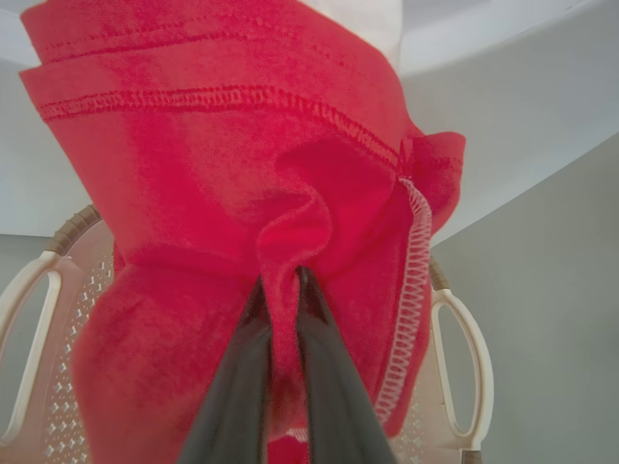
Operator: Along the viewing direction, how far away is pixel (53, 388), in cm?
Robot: About 18.4 centimetres from the camera.
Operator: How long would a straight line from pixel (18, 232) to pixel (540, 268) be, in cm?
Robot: Best guess: 77.6 centimetres.
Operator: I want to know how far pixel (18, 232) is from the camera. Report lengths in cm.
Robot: It's roughly 31.3 centimetres from the lens.
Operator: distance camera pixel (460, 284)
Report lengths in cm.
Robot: About 49.5 centimetres.
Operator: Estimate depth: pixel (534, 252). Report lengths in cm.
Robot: Maybe 57.6 centimetres.
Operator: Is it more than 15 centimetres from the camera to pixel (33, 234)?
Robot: yes
